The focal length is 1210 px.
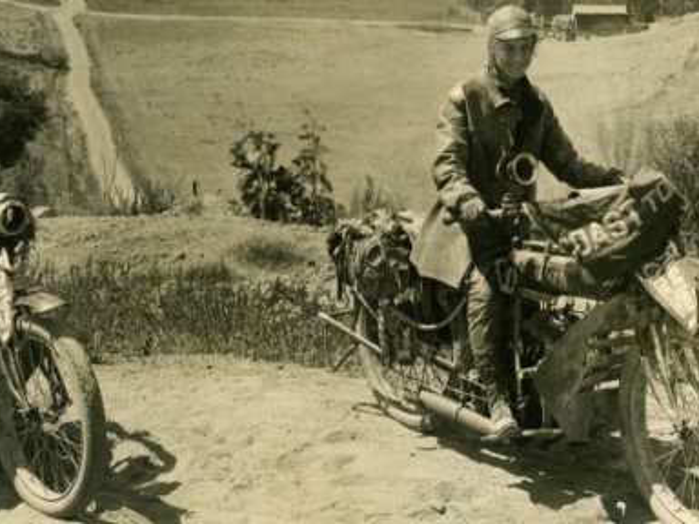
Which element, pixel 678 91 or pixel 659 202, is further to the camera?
pixel 678 91

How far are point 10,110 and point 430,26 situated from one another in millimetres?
10754

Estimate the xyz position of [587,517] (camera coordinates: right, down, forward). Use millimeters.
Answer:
(1058, 1140, 5413)

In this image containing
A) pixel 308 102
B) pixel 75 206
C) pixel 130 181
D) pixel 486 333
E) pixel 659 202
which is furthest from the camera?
pixel 308 102

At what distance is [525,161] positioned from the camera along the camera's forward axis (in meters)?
5.71

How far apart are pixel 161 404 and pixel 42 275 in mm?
3986

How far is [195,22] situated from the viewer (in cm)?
3460

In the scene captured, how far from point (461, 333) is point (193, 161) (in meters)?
20.5

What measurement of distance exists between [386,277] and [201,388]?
138 centimetres

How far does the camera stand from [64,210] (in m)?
16.6

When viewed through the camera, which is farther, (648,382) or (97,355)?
(97,355)

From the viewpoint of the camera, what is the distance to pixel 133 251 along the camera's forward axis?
12430mm

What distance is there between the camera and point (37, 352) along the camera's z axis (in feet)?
19.1

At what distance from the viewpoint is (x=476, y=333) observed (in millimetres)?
5771

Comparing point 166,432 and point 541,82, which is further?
point 541,82

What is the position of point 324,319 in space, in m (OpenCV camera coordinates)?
(-0.14, 0.33, 7.03)

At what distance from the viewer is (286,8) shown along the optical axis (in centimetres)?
3571

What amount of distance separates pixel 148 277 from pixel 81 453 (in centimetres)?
510

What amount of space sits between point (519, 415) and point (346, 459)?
2.96ft

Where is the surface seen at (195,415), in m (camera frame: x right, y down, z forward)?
(-0.86, 0.86, 6.71)

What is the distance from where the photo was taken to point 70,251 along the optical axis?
12.5 m

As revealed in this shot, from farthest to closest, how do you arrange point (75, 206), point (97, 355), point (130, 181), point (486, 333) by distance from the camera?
1. point (130, 181)
2. point (75, 206)
3. point (97, 355)
4. point (486, 333)

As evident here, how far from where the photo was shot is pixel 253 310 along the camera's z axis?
29.1 ft
